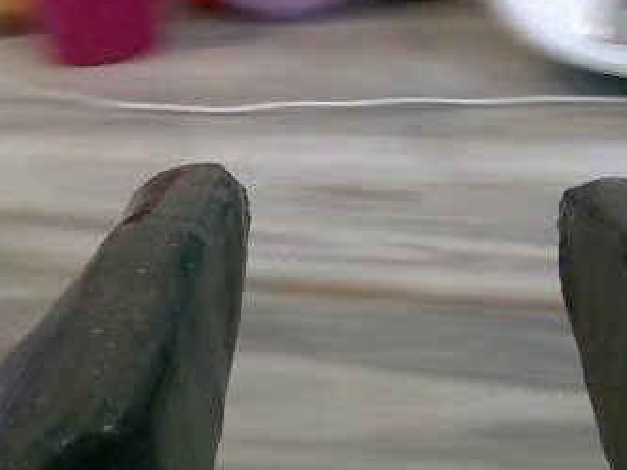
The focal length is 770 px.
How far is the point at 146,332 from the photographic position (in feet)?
0.214

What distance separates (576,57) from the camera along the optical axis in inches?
15.13

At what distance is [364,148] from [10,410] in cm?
31.0

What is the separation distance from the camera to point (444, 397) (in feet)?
0.719

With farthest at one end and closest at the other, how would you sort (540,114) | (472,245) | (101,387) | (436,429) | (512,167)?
(540,114), (512,167), (472,245), (436,429), (101,387)

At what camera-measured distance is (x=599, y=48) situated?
14.91 inches

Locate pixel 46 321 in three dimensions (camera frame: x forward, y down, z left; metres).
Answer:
(0.068, 0.007, 0.023)

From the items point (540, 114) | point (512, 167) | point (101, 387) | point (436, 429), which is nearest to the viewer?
point (101, 387)

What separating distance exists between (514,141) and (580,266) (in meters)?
0.273

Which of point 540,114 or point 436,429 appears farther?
point 540,114

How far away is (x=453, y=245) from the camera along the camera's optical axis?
0.931 feet

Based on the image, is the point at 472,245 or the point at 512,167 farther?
the point at 512,167

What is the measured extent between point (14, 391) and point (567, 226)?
0.230ft

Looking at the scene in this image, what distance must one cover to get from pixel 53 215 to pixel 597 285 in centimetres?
28.4

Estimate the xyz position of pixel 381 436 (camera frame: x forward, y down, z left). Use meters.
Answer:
(0.210, 0.054, -0.018)

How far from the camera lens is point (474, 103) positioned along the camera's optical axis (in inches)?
15.64

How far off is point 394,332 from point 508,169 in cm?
12.1

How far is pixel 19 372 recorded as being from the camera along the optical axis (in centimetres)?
6.4

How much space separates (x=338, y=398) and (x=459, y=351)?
4.0cm

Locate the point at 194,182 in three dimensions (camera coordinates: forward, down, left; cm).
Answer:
(9.4, -0.6, 1.4)

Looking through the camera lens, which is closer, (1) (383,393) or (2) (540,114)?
(1) (383,393)

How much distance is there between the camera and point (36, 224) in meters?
0.327

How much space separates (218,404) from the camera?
88mm
